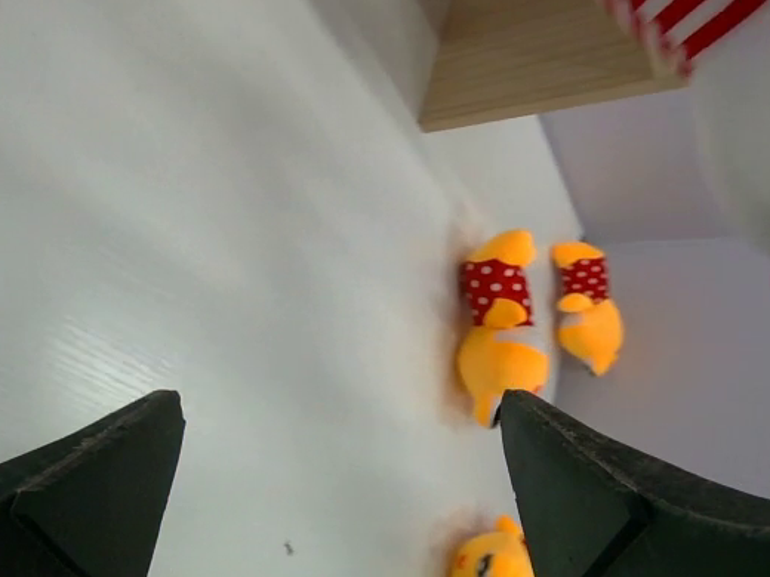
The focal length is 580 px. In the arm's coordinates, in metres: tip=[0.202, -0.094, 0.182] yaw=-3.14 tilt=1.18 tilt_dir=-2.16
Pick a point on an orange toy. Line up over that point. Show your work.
Orange toy: pixel (499, 360)
Going straight down, the gripper lands at: (22, 373)
Error right in the image: about 0.418 m
Error up in the image: about -0.011 m (measured parallel to the ground, though from here the point appears above the landing spot)
Image right, in the arm's axes = (cos(yaw), sin(yaw)) = (cos(-3.14), sin(-3.14)) = (-1.000, -0.002)
Image up, in the arm's axes = (-sin(yaw), cos(yaw)) = (0.002, -1.000)
Move = error right * image right + error up * image up = 0.418 * (-1.000, -0.002) + (-0.011) * (0.002, -1.000) = (-0.418, 0.010) m
Target = tip + move = (0.202, -0.094) + (-0.418, 0.010) = (-0.216, -0.084) m
Distance to move = sqrt((-0.418)^2 + 0.010^2) = 0.418 m
Lined up already (within 0.02 m)? 0.418 >= 0.02, so no
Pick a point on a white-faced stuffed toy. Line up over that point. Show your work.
White-faced stuffed toy: pixel (750, 39)
Going straight down, the gripper lands at: (22, 373)
Error right in the image: about 0.124 m
Error up in the image: about 0.120 m
Image right, in the arm's axes = (cos(yaw), sin(yaw)) = (cos(-3.14), sin(-3.14)) = (-1.000, -0.002)
Image up, in the arm's axes = (-sin(yaw), cos(yaw)) = (0.002, -1.000)
Move = error right * image right + error up * image up = 0.124 * (-1.000, -0.002) + 0.120 * (0.002, -1.000) = (-0.124, -0.120) m
Target = tip + move = (0.202, -0.094) + (-0.124, -0.120) = (0.078, -0.214) m
Distance to move = sqrt((-0.124)^2 + (-0.120)^2) = 0.173 m
Lined up already (within 0.02 m)? 0.173 >= 0.02, so no
